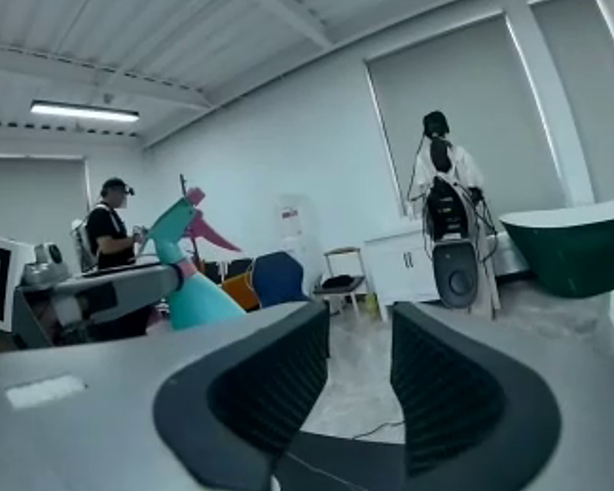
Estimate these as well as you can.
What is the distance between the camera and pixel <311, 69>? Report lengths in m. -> ~3.19 metres
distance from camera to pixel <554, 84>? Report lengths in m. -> ~1.96 metres
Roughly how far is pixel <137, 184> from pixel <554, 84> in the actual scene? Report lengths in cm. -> ~645 centimetres
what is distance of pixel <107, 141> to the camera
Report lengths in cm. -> ~447 centimetres
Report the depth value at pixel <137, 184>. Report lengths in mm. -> ~4934 millimetres
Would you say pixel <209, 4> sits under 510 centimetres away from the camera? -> yes
